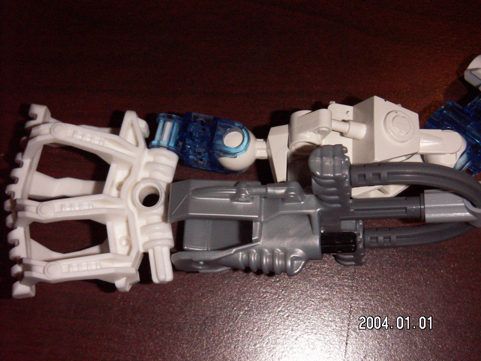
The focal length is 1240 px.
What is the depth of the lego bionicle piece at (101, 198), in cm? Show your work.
Endpoints: (33, 104), (33, 296)
True span: about 4.5 cm
Span in the image = 296 - 104 = 192 px
Depth = focal length * true span / span in the image = 1240 * 4.5 / 192 = 29.1 cm
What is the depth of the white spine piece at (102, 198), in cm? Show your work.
Endpoints: (32, 104), (32, 296)
True span: about 4.5 cm
Span in the image = 296 - 104 = 192 px
Depth = focal length * true span / span in the image = 1240 * 4.5 / 192 = 29.1 cm
